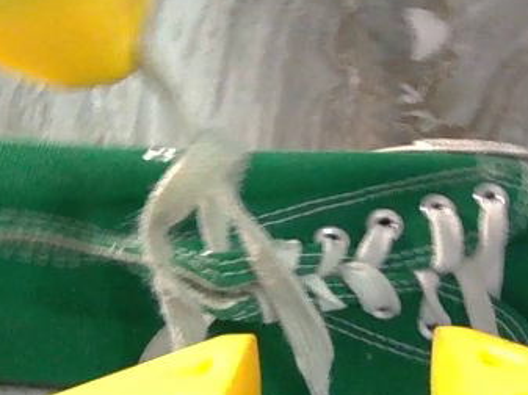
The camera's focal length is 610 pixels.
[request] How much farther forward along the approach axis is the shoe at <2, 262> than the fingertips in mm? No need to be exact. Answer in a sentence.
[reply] Measured along the approach axis, the fingertips are short of the shoe at <2, 262> by 49mm.
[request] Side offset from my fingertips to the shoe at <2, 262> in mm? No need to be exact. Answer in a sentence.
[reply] The off-center distance of the shoe at <2, 262> from the gripper centerline is 82mm to the left.
